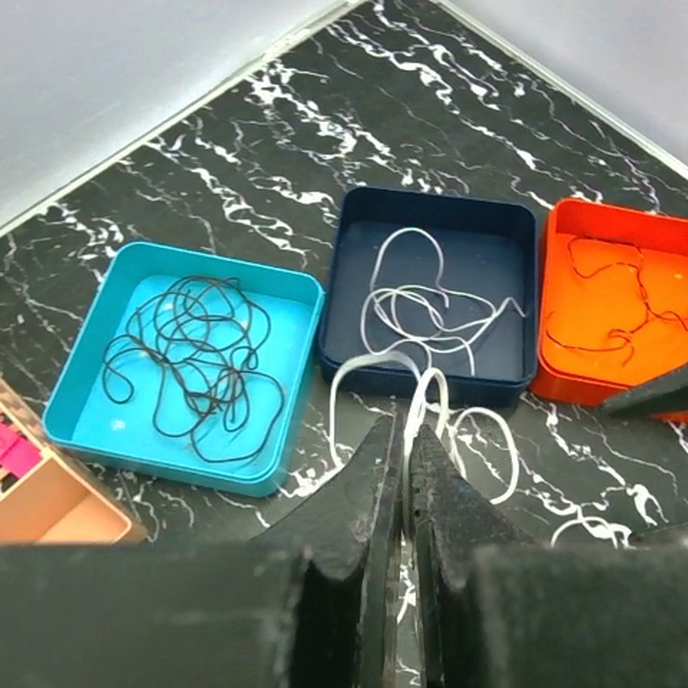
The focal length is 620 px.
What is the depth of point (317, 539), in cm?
7.5
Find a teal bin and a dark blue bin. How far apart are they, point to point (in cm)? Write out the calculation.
Teal bin: pixel (98, 426), depth ≈ 52.1 cm
Dark blue bin: pixel (486, 232), depth ≈ 62.8 cm
Difference in the image plane ≈ 38.6 cm
Depth difference = 62.8 − 52.1 = 10.7 cm
Total distance = √(difference in the image plane² + depth difference²) = √(38.6² + 10.7²) = 40.1 cm
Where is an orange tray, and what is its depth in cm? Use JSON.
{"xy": [642, 300], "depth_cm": 61.5}
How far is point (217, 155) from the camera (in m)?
0.652
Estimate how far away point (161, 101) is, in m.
0.657
